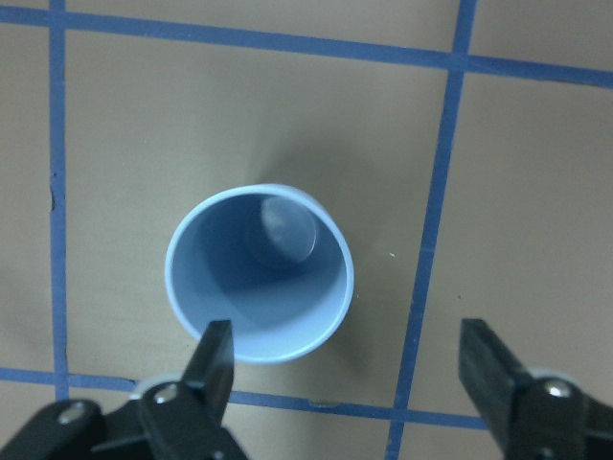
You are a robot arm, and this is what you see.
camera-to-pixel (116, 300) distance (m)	0.30
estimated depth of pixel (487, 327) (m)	0.13
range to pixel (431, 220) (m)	0.28
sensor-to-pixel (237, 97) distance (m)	0.27
